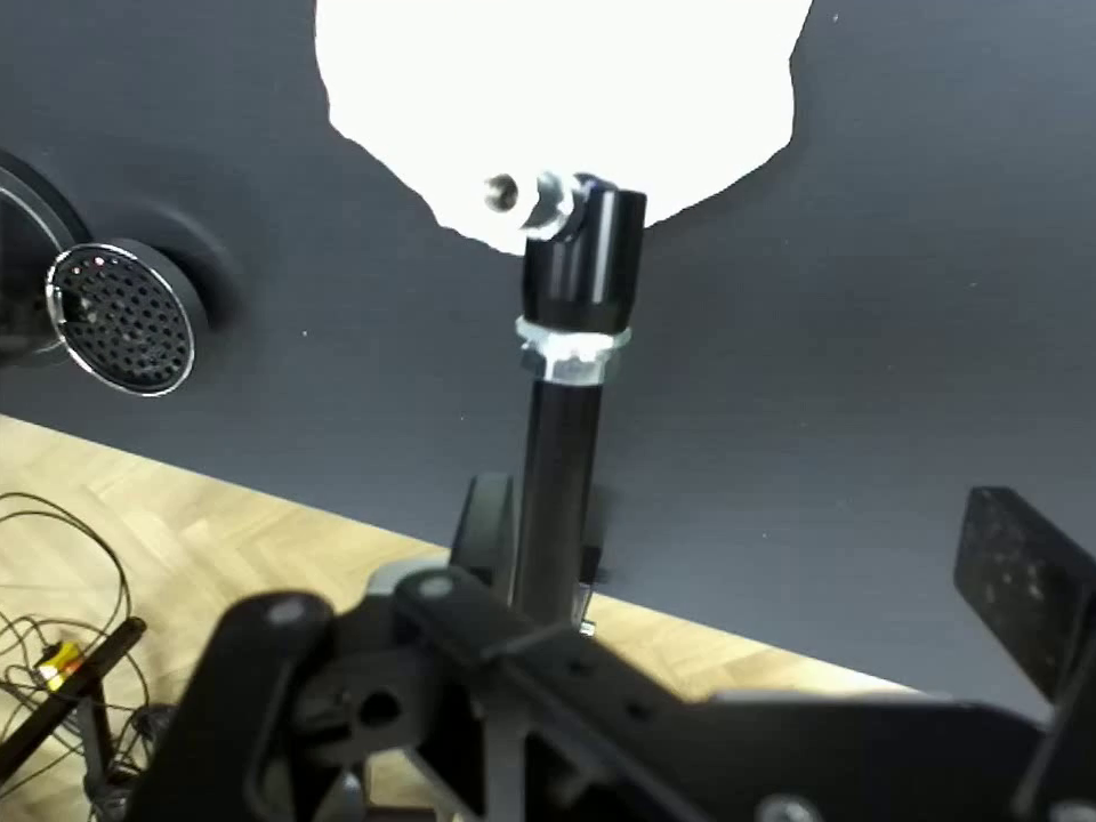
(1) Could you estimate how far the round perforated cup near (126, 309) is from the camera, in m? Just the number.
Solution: 0.46
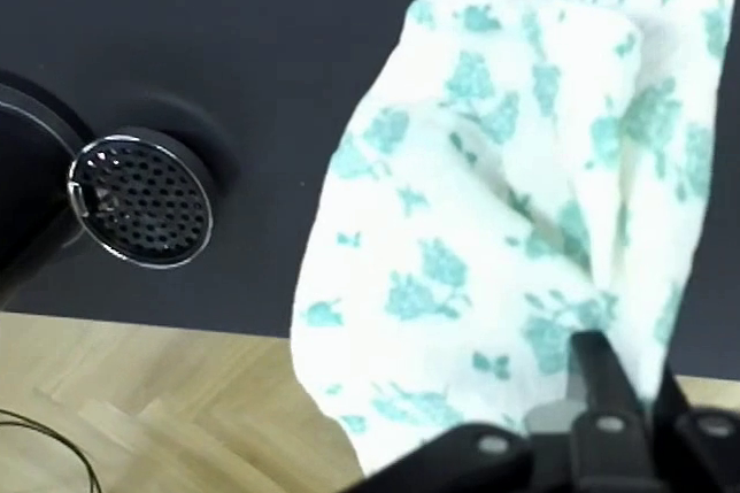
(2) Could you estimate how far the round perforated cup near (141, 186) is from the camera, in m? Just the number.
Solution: 0.51
